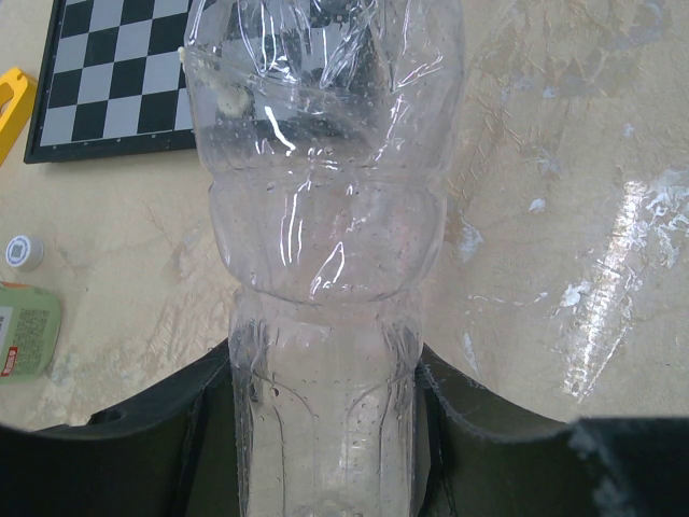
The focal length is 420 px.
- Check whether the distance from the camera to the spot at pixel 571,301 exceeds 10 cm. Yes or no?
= yes
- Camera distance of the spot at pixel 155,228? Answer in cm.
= 34.3
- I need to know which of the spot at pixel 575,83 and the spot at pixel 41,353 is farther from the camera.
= spot at pixel 41,353
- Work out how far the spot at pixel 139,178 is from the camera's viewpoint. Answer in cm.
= 35.7
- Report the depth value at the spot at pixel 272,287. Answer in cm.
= 8.3
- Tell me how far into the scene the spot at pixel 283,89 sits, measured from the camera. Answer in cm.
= 8.1
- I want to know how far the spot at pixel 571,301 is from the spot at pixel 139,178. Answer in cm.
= 34.5
